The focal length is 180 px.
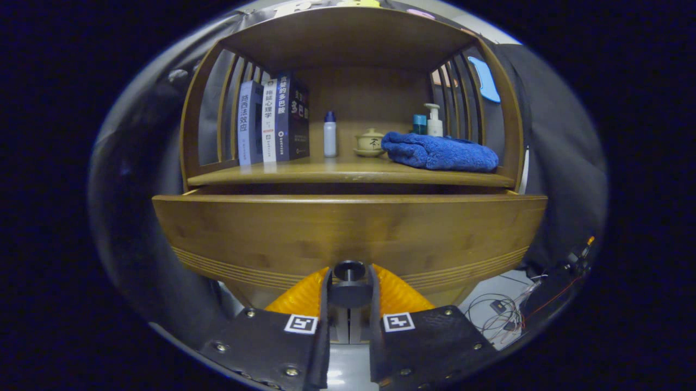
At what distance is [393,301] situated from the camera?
0.277ft

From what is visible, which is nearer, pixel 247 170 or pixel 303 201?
pixel 303 201

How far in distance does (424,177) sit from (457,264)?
11.9cm

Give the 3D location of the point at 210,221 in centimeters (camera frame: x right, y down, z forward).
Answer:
(-14.2, 2.2, 13.6)

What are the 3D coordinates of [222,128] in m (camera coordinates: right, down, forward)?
(-0.269, -0.175, 0.264)

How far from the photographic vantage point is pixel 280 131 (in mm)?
349

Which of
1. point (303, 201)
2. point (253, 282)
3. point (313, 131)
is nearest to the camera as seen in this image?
point (303, 201)

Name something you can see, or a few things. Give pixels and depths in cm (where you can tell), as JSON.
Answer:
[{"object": "small bottle", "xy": [330, 134], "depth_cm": 40.6}, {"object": "folded blue towel", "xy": [440, 152], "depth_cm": 20.5}, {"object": "pump bottle", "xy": [434, 120], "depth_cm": 39.0}, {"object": "teapot", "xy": [370, 142], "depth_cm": 39.7}, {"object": "wooden cabinet", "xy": [348, 38]}]

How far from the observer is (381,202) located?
0.129 m

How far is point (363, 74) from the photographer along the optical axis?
42.3 cm

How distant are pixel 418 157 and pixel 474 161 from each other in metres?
0.093

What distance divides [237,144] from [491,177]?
0.507 m

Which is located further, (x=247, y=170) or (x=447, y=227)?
(x=247, y=170)

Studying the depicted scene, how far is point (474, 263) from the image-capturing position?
15.4cm

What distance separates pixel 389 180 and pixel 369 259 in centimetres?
10.2

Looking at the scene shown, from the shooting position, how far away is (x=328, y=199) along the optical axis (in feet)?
0.430

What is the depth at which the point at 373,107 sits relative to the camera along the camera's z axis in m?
0.467

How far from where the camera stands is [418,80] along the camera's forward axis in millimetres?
418
